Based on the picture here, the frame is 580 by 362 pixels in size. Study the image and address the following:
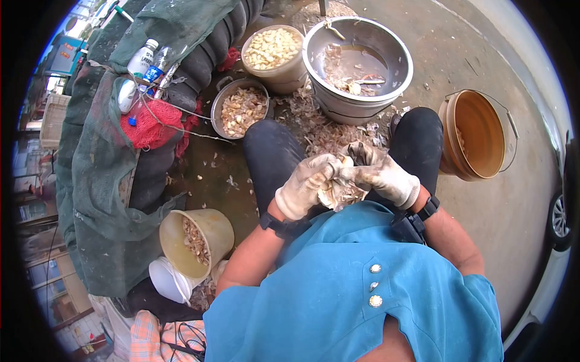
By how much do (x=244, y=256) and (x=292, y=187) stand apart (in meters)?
0.151

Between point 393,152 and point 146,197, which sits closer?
point 393,152

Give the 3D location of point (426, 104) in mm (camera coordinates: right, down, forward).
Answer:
(663, -406, 702)

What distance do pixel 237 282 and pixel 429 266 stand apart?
0.313m

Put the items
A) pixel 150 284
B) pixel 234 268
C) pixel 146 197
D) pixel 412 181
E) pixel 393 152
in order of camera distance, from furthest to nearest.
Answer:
1. pixel 150 284
2. pixel 146 197
3. pixel 393 152
4. pixel 234 268
5. pixel 412 181

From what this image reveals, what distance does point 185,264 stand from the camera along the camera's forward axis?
29.41 inches

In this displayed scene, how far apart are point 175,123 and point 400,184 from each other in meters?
0.534

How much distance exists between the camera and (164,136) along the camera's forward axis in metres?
0.417

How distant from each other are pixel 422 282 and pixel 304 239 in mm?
229

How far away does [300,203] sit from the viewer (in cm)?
30.2

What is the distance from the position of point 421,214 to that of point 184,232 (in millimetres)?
978

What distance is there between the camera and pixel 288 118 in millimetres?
824

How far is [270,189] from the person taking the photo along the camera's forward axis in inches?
15.74

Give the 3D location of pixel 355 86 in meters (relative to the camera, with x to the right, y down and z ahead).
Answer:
(0.173, -0.288, 0.469)

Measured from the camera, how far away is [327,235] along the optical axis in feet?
1.078

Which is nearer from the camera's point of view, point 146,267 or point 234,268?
point 234,268

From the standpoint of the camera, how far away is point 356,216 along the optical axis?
0.334m

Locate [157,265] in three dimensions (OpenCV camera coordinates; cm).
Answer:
(-69.8, 40.7, 67.2)

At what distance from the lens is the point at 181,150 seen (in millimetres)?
887

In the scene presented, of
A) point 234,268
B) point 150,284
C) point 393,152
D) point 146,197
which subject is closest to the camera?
point 234,268

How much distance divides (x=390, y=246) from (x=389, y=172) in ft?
0.369

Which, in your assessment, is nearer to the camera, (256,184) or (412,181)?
(412,181)

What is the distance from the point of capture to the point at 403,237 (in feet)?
0.862
